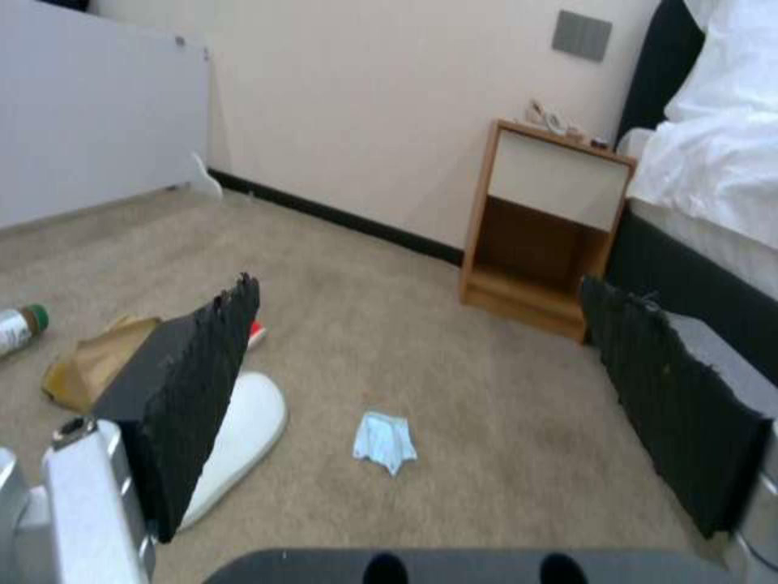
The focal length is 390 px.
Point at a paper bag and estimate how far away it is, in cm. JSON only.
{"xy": [94, 366], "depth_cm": 61.1}
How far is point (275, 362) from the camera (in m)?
0.82
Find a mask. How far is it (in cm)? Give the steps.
Pixel: (383, 439)
Edges: (357, 429), (417, 454)
Size in pixels = sqrt((417 - 357)^2 + (454 - 429)^2) = 65 px
True size ≈ 11.2 cm
Distance = focal length * true size / size in pixels = 390 * 11.2 / 65 = 67.2 cm
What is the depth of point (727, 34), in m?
1.08
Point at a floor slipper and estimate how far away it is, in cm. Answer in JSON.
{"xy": [239, 441], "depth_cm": 59.7}
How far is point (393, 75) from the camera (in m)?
1.45
